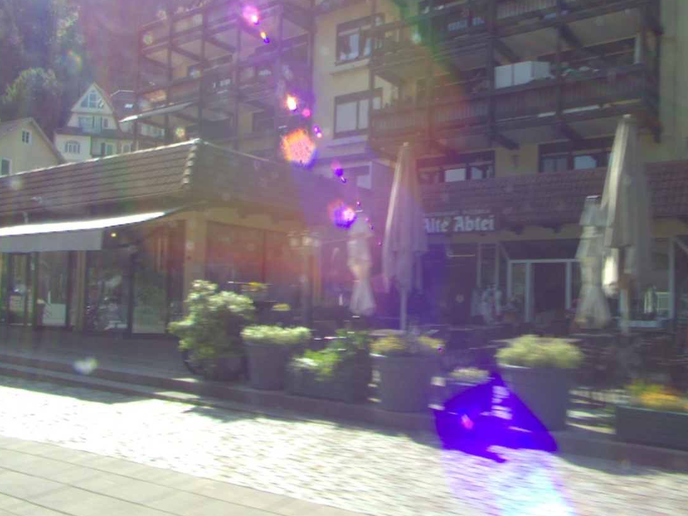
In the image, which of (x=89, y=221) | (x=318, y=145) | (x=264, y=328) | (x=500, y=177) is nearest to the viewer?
(x=264, y=328)

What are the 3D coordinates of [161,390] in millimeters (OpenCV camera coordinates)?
(-2589, 1826, 9047)

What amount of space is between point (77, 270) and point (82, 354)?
990cm

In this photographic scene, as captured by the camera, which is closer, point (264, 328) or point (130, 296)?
point (264, 328)

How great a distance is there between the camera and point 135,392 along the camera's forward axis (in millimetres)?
9022

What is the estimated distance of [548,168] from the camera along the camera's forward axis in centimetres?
1878

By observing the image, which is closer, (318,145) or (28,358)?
(28,358)

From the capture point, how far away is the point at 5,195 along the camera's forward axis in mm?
18241

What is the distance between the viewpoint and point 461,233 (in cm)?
1601

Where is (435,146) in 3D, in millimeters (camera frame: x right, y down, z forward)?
(2896, -3377, 19341)

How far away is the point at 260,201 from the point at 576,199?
7717 mm

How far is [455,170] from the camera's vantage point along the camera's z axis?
23231 mm

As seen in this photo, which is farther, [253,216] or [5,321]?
[5,321]

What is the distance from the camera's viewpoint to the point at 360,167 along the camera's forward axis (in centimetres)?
2318

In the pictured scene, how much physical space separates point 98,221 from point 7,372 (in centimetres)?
369

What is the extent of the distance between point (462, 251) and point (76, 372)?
1299 centimetres

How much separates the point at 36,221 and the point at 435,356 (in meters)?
13.3

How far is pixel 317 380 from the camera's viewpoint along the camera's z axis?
7449 mm

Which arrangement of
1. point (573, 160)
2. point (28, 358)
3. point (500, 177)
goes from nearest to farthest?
point (28, 358) < point (573, 160) < point (500, 177)

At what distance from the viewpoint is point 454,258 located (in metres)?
23.2

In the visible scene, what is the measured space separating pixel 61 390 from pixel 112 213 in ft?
19.6

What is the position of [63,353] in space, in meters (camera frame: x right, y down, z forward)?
(-5.38, 1.78, 12.42)

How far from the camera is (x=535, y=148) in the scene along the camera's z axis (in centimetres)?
1901
